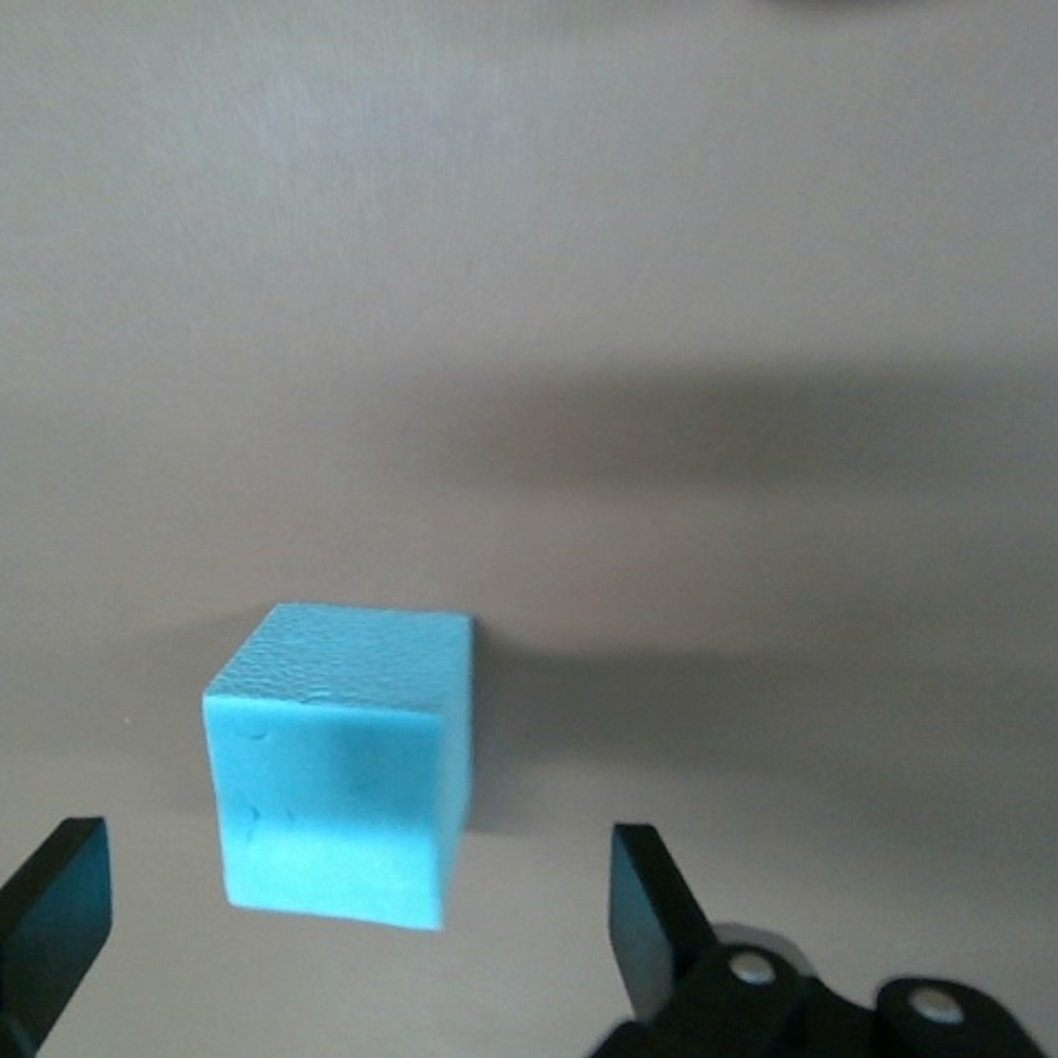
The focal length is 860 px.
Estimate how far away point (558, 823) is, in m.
0.274
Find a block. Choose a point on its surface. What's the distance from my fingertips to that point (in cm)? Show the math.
Where the fingertips would meet: pixel (368, 843), depth ≈ 16.4 cm
Block: pixel (338, 717), depth ≈ 20.6 cm
Forward = object depth - fingertip depth = 20.6 - 16.4 = 4.2 cm
Right of the fingertips ≈ -1.0 cm
Down from the fingertips ≈ -1.5 cm
Total distance = √(forward² + right² + down²) = √(4.2² + (-1.0)² + (-1.5)²) = 4.6 cm
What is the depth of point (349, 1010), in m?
0.313
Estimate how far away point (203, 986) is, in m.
0.321
